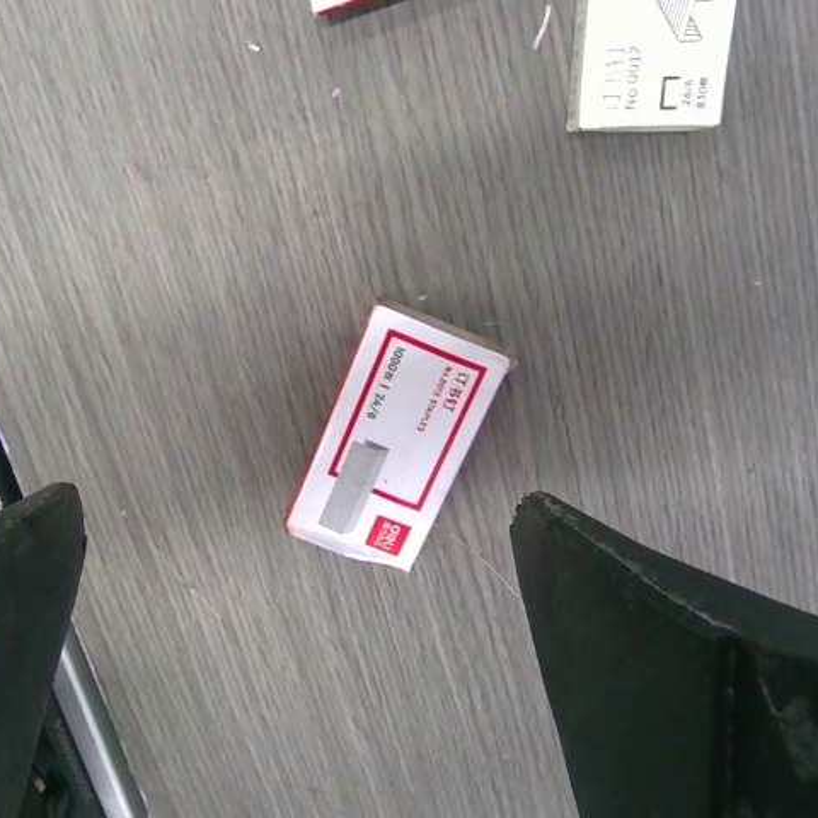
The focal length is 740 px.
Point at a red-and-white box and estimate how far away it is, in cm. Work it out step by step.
Pixel: (426, 370)
Edges: (352, 556), (447, 324)
Size in the image = √((447 − 352)² + (556 − 324)²) = 251 px
Real size ≈ 6.8 cm
Distance from the camera = focal length × real size / size in the image = 740 × 6.8 / 251 = 20.0 cm
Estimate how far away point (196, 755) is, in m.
0.252
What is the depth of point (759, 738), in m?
0.070
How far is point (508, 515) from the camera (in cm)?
21.2
